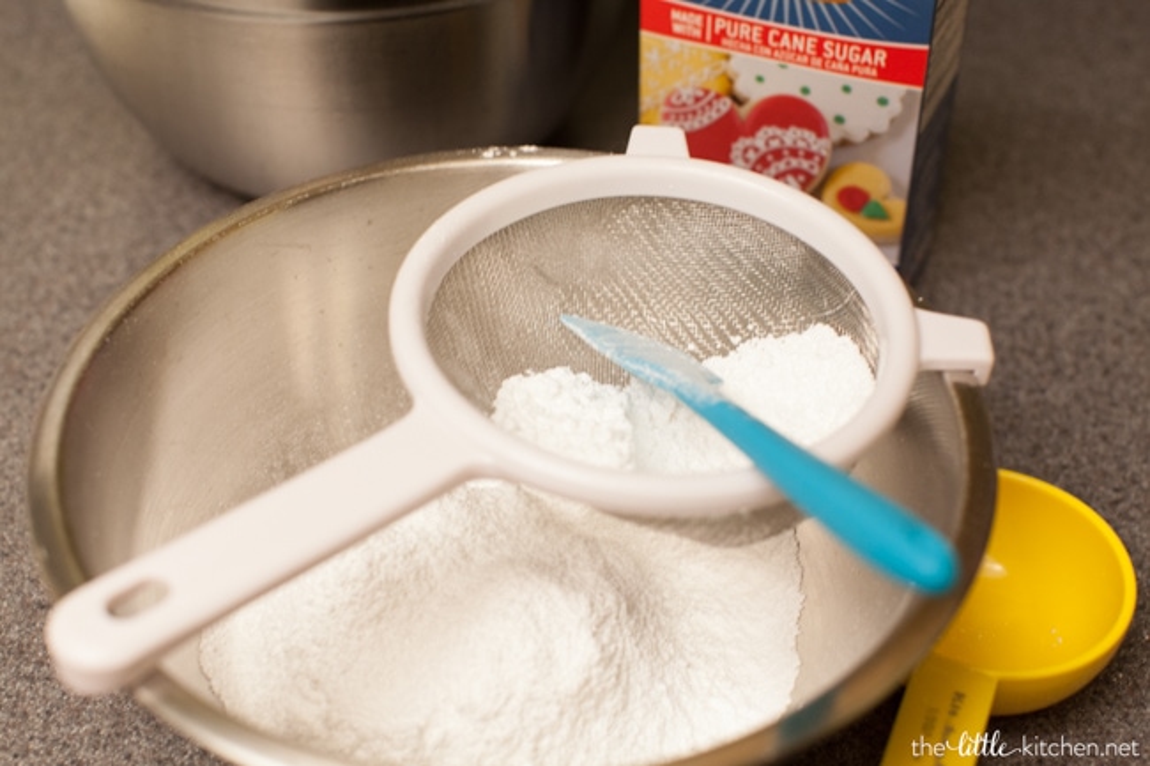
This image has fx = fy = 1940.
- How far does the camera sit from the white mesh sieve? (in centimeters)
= 65.9
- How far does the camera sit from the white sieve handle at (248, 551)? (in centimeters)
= 50.9
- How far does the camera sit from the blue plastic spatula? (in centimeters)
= 52.5
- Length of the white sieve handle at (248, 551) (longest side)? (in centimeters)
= 12.1
